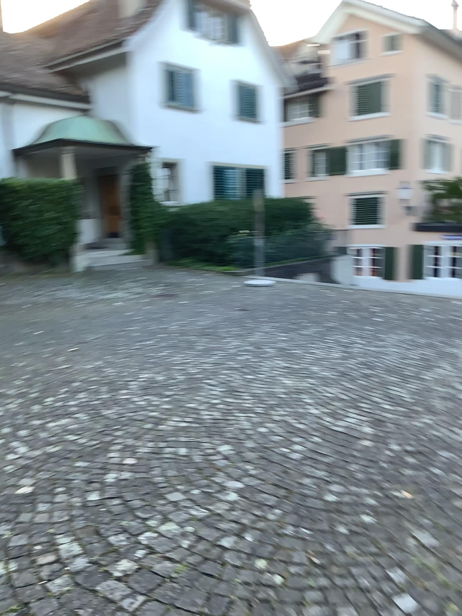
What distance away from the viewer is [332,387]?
448cm

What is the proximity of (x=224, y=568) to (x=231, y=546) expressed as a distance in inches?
5.8

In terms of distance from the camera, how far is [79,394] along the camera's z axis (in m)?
4.11

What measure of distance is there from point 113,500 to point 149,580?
2.07 ft

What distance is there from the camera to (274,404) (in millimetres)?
4016

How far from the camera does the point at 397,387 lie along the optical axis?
4488 millimetres

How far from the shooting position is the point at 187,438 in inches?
130

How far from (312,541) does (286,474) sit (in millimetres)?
638

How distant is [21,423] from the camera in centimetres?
346

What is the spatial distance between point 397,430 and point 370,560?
1556 mm

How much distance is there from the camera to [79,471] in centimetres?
280

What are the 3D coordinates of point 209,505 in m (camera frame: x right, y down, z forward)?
(-0.10, 0.99, 2.48)

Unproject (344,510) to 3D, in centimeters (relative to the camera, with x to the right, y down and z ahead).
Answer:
(55, 102, 248)

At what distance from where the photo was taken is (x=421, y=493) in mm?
2650

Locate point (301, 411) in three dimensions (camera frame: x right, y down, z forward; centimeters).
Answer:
(54, 84, 387)

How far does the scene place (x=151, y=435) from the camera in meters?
3.33
